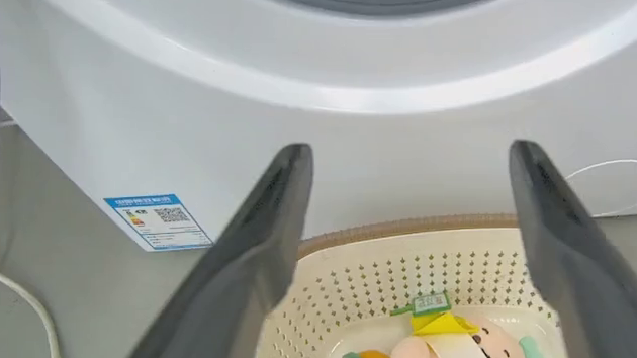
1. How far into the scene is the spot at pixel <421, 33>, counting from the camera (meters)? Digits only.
0.362
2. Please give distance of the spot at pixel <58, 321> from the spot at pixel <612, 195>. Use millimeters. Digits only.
634
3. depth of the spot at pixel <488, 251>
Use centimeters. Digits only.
43.9
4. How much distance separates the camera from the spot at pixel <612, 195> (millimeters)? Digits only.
474
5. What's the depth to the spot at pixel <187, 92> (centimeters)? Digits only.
41.2
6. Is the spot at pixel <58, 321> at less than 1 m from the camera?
yes
